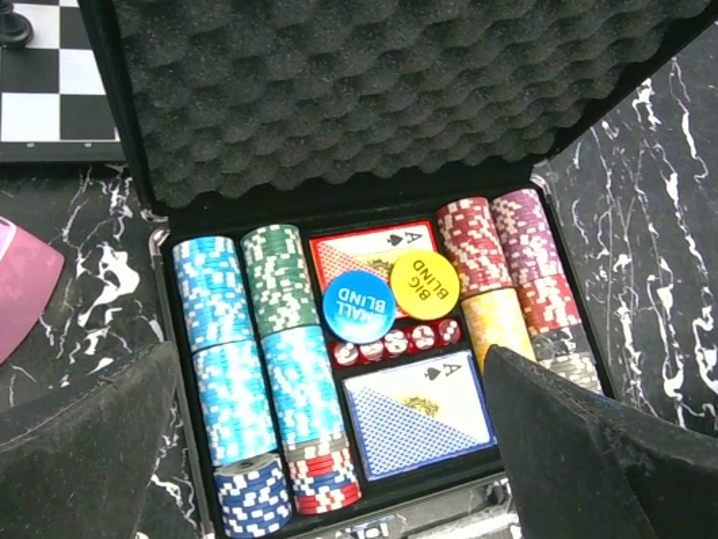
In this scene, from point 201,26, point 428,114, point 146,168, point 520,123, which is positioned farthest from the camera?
point 520,123

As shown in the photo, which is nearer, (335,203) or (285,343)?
(285,343)

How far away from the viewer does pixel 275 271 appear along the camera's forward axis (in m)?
0.332

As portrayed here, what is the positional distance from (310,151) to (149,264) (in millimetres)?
139

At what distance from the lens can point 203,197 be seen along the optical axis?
1.102 feet

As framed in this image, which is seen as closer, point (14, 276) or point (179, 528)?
point (14, 276)

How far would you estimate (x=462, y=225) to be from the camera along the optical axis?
14.97 inches

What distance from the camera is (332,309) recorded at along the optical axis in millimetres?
348

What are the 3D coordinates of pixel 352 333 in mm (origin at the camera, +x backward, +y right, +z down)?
(-347, -4, 42)

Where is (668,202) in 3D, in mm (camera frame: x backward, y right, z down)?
(-495, 282, -61)

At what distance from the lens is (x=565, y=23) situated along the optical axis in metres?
0.272

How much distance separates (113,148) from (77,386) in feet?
0.968

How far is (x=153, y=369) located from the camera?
0.426ft

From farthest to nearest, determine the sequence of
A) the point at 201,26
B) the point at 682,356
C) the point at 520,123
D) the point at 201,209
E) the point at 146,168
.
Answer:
the point at 682,356
the point at 520,123
the point at 201,209
the point at 146,168
the point at 201,26

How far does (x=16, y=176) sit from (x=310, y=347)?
0.767ft

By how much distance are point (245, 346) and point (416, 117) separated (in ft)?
0.553

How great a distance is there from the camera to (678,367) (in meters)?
0.446

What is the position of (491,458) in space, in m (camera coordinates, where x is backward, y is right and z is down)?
(-0.345, 0.086, 0.124)

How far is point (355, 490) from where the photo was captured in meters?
0.311

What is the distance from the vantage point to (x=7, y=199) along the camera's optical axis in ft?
1.136

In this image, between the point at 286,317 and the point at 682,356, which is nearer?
the point at 286,317

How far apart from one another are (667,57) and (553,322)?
0.570 ft

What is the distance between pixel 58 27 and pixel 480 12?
0.299 meters
